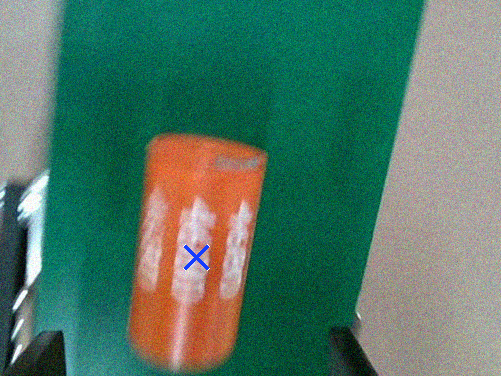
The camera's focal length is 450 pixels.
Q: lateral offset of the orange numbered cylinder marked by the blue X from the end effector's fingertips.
Left by 0.001 m.

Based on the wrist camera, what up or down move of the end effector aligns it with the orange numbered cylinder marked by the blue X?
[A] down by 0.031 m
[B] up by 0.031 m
[B]

